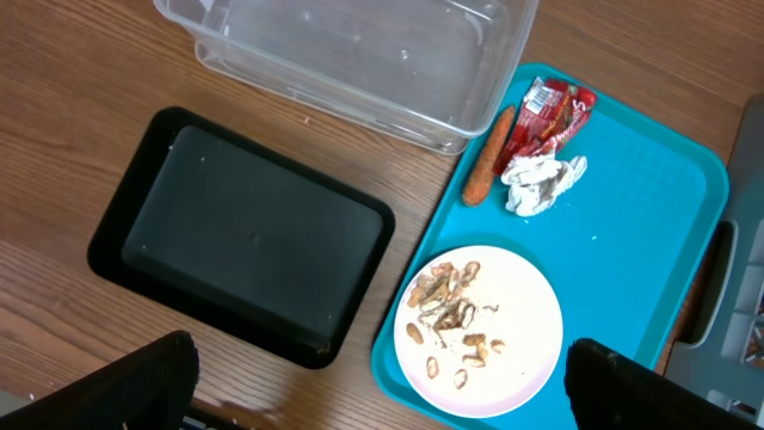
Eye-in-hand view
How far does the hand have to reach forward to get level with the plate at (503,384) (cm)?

23.6 cm more.

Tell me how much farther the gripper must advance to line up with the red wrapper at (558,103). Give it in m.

Looks like 0.379 m.

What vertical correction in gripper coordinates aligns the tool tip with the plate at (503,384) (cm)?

You'd move 28.8 cm down.

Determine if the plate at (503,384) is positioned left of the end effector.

No.

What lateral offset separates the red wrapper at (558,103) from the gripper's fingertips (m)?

Probably 0.198 m to the right.

